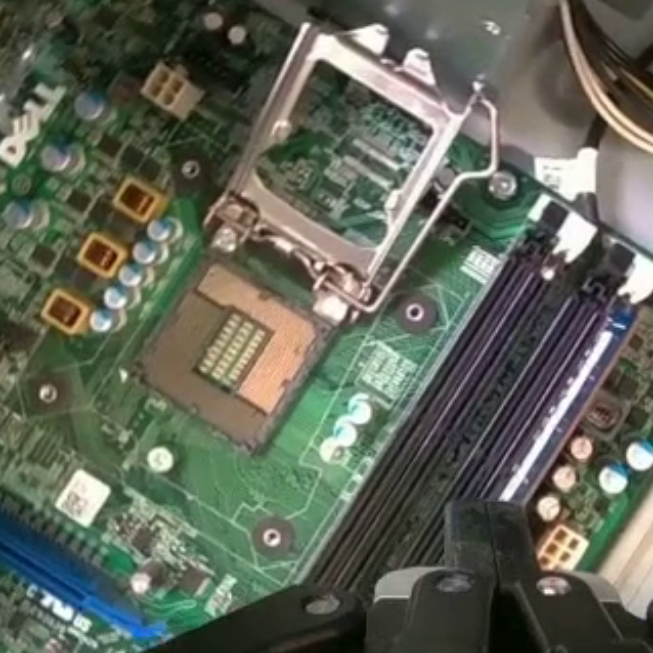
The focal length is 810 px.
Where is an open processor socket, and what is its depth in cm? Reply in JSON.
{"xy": [250, 349], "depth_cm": 22.9}
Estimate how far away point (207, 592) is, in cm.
22.9
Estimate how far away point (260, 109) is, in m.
0.226
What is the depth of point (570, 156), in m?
0.240
